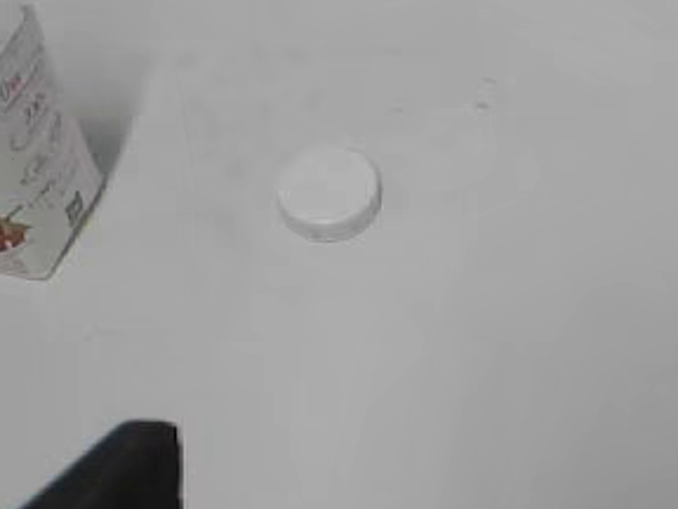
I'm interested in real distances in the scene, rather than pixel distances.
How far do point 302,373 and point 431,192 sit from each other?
10.1 centimetres

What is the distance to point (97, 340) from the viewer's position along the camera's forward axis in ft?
1.507

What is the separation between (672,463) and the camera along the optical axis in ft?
1.308

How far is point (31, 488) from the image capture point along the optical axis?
0.423 metres

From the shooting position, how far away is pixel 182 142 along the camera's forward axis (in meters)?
0.519

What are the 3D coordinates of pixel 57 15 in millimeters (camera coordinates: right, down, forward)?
(-134, -115, 580)

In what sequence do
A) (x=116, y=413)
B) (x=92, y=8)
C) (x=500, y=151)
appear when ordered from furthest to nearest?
(x=92, y=8) > (x=500, y=151) > (x=116, y=413)

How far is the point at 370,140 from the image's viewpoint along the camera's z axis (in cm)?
50.9

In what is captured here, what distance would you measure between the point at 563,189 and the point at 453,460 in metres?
0.134

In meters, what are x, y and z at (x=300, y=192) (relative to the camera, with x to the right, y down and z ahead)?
(-0.016, -0.026, 0.485)

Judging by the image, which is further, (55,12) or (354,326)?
(55,12)

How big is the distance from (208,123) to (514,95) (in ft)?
0.450

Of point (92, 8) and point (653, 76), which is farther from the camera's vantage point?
point (92, 8)

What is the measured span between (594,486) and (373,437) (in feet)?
0.267

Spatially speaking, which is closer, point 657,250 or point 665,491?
point 665,491

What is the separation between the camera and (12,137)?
432mm

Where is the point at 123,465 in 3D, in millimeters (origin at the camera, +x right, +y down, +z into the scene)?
(-19, 19, 107)

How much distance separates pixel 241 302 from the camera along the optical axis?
0.463m

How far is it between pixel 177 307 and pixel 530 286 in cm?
13.9

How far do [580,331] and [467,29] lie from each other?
7.00 inches

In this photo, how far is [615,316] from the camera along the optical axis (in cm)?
43.8

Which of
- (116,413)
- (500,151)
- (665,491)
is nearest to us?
(665,491)

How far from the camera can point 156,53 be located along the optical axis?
557mm
